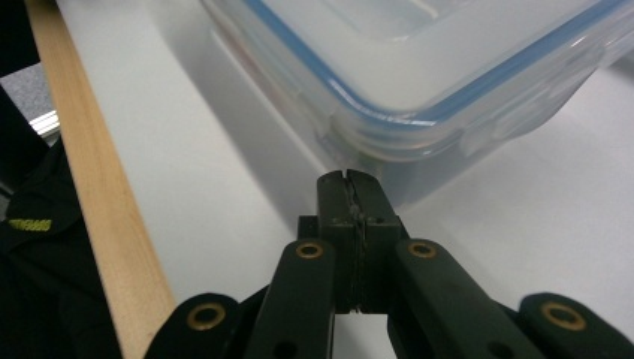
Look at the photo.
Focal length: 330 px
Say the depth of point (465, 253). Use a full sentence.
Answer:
Point (465, 253) is at a depth of 0.127 meters.
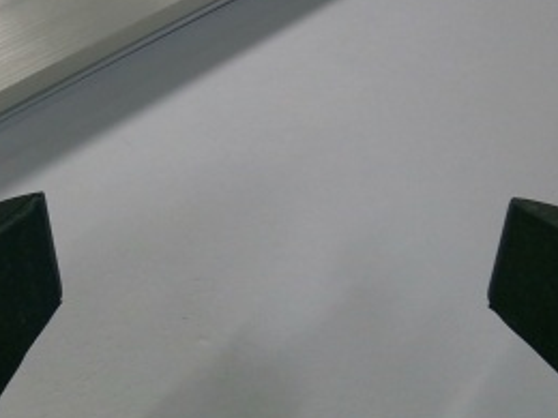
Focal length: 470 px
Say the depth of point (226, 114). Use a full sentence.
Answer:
Point (226, 114) is at a depth of 0.215 meters.
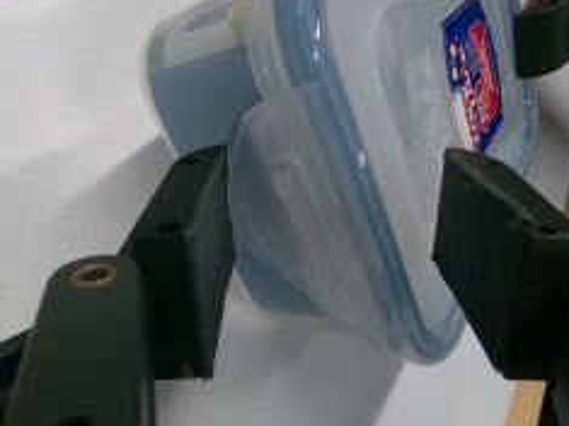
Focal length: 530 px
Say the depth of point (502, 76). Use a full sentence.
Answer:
Point (502, 76) is at a depth of 0.153 meters.
